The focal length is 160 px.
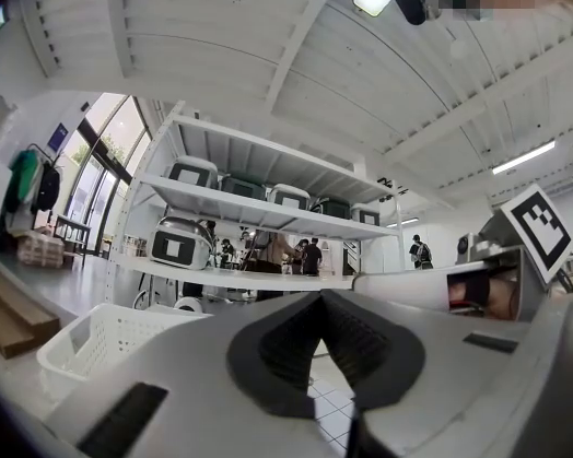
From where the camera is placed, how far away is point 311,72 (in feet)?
3.926

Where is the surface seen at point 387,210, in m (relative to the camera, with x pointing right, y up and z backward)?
(3.190, 0.552, -4.599)

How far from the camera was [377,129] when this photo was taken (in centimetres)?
175.4

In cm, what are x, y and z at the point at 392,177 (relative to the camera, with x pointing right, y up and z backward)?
(174.3, 84.2, -231.1)

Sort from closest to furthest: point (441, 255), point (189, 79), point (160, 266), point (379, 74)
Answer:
point (160, 266) → point (379, 74) → point (189, 79) → point (441, 255)

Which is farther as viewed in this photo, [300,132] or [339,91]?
[300,132]

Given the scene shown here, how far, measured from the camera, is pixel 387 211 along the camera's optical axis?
4.593 metres

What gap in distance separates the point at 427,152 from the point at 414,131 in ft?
2.003

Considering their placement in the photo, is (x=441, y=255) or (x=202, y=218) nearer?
(x=202, y=218)

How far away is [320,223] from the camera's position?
1.070 m

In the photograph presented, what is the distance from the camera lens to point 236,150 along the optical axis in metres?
1.092

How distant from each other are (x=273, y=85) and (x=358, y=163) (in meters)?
1.487

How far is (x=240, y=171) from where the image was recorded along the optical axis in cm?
137.0

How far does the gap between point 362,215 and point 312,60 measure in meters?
1.536

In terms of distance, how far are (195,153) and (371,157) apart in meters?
2.267

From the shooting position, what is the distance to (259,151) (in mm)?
1087

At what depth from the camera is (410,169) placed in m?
2.451

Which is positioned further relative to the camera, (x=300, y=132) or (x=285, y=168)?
(x=300, y=132)

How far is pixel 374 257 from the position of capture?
5.451 ft

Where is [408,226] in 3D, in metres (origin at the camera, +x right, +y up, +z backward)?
(4.074, 0.003, -4.660)

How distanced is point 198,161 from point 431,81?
2246mm

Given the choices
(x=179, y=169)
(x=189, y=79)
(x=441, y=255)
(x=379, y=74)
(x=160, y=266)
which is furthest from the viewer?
(x=441, y=255)

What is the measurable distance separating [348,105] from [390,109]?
1.725 feet
